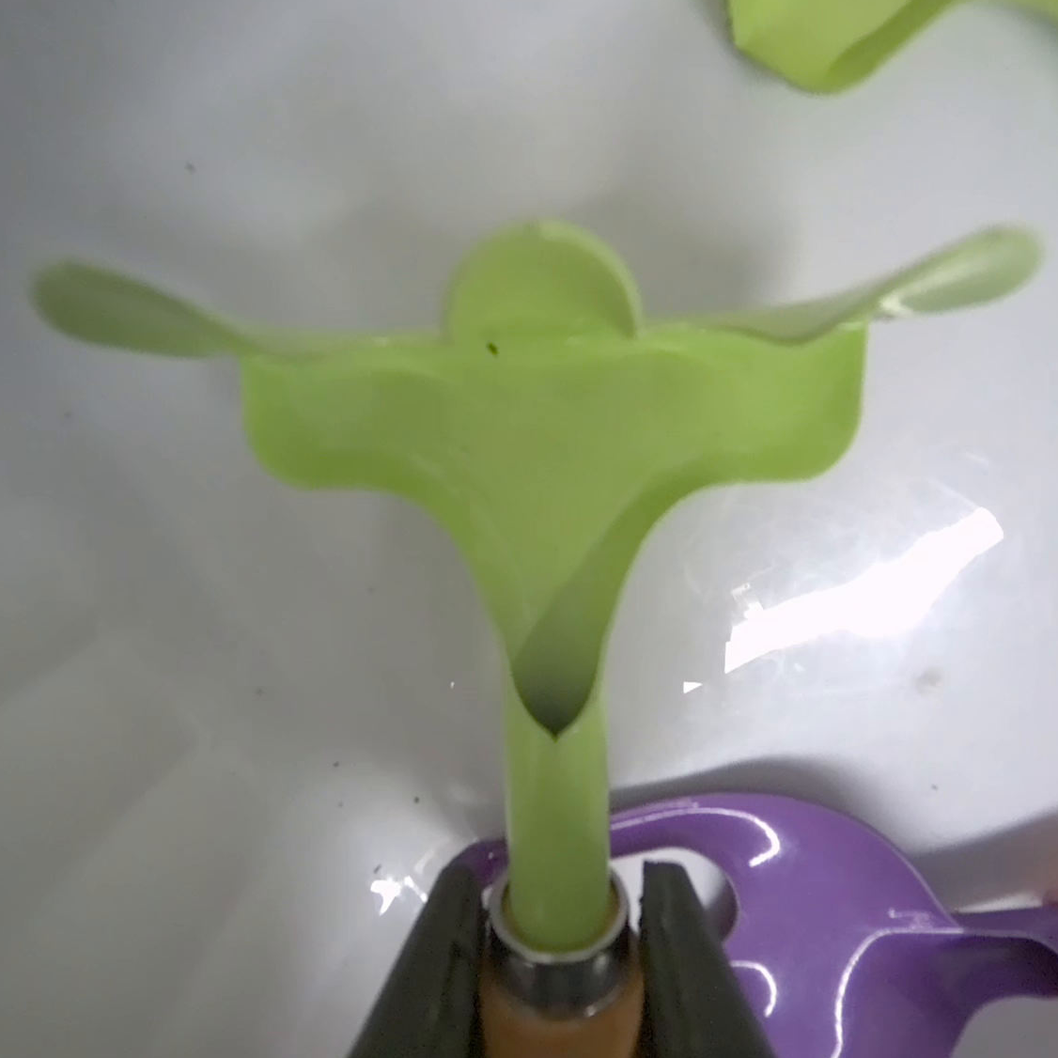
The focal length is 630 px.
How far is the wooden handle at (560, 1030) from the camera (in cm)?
7.2
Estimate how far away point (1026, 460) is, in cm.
9.0
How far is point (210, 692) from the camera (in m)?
0.10
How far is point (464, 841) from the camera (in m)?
0.11
